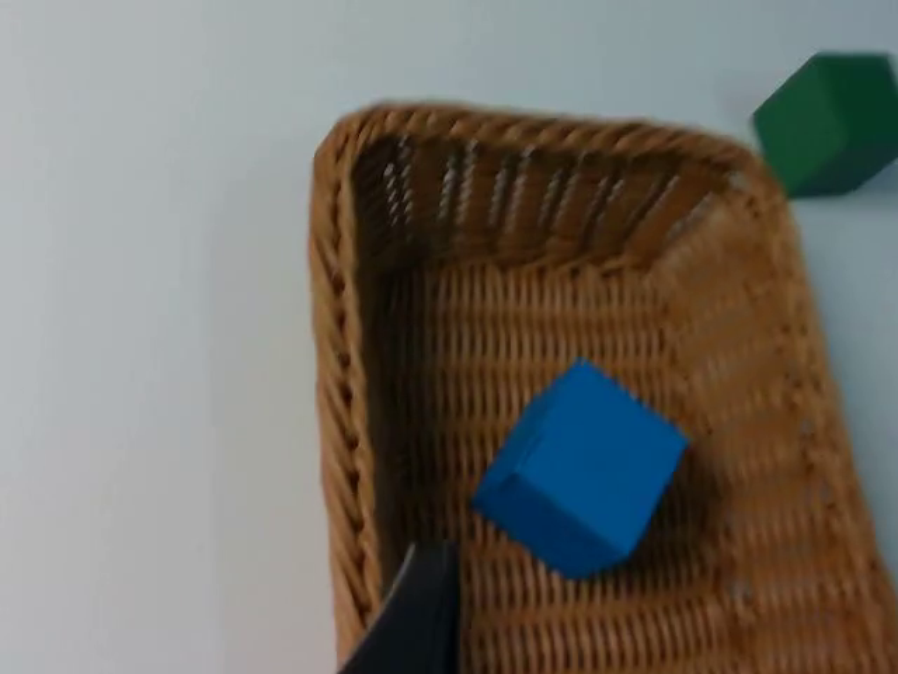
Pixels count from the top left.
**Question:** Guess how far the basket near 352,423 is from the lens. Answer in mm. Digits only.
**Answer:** 281

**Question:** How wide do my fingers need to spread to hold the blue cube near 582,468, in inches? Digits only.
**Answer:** 2.5

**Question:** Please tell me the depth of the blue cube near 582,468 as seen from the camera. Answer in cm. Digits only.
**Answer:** 29.9

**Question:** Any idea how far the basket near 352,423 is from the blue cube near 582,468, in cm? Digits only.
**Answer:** 8.2

